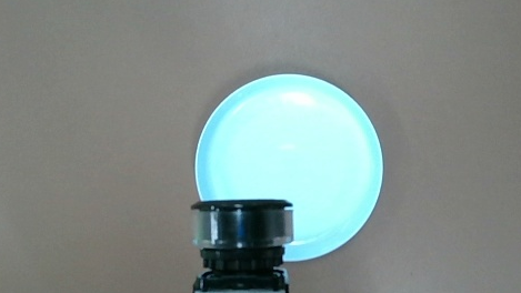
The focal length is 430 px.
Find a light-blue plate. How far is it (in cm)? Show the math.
Pixel: (289, 138)
Edges: (219, 106), (369, 215)
Apparent span = √((369 − 219)² + (215 − 106)²) = 185 px
Physical span ≈ 18.4 cm
Depth = focal length × physical span ÷ apparent span = 430 × 18.4 ÷ 185 = 42.8 cm
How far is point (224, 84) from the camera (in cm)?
43.5
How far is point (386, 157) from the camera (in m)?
0.437
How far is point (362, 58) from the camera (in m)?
0.426
